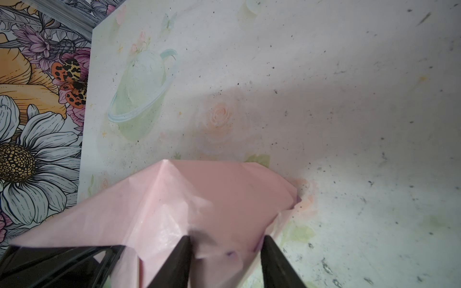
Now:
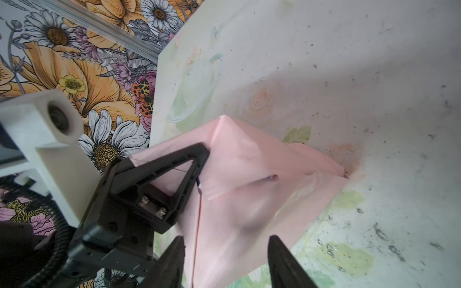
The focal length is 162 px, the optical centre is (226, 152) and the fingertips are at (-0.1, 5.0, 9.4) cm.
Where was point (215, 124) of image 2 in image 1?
[155, 173]
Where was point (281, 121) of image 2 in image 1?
[240, 144]
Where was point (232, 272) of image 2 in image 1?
out of view
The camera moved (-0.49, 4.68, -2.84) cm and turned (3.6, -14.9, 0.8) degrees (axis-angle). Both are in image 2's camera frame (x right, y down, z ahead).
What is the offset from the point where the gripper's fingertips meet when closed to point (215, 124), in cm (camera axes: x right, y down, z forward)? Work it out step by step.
In image 1: (155, 173)
Lens distortion: small
Corrected for the turn = (155, 173) rotated by (-3.6, 14.9, -0.8) degrees = (201, 182)
Disparity in y = 182 - 124 = 58 px
Pixels from centre = 182 - 152 = 30 px
Depth = (focal length * move down - pixels from centre * move ahead) / disparity = (162 * 4.68 - 30 * (-2.84)) / 58 = (758.16 - (-85.2)) / 58 = 843.36 / 58 = 14.5 cm
Right of the camera ≈ -1.0 cm
Down from the camera ≈ -2.3 cm
Offset = (right, down, depth) - fingertips = (-1.0, -2.3, 14.5) - (-0.1, 5.0, 9.4) = (-0.9, -7.3, 5.1) cm
If I closed now, would that point be between the fingertips? no
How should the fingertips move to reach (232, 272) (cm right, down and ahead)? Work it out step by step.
In image 1: out of view, so can't triangulate
Estimated depth ≈ 12.2 cm
Right of the camera ≈ 0.5 cm
Down from the camera ≈ 8.5 cm
Offset = (right, down, depth) - fingertips = (0.5, 8.5, 12.2) - (-0.1, 5.0, 9.4) = (0.6, 3.5, 2.8) cm
If I closed now, would that point be between the fingertips? no
